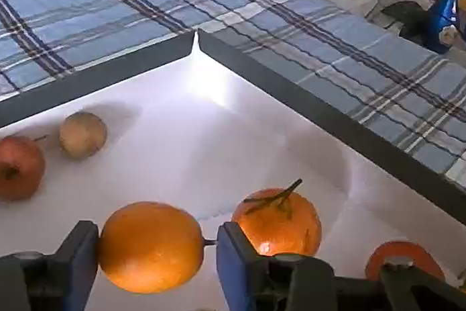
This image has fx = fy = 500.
Input: Tell me how wide the small tan fruit located at (83, 133) is.
Output: ~2.5 cm
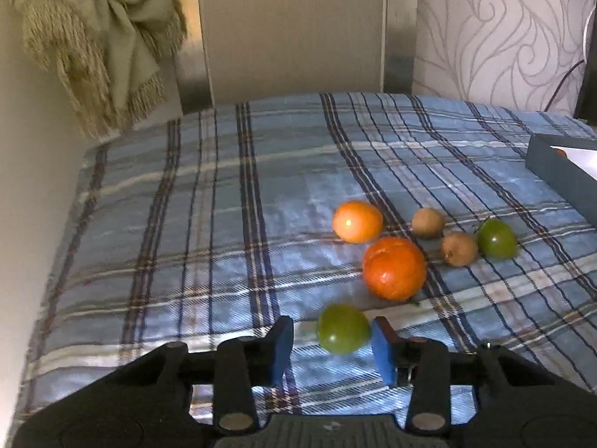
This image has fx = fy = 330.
Input: Tell me how wide the big orange located at (393, 264) is.
Output: ~3.8 cm
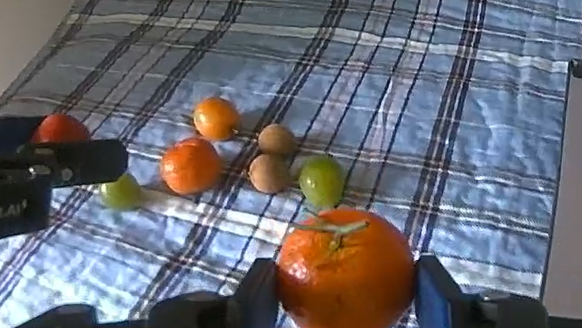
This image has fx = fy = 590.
Input: Tell me how wide the large orange located at (190, 164) is.
Output: ~3.9 cm
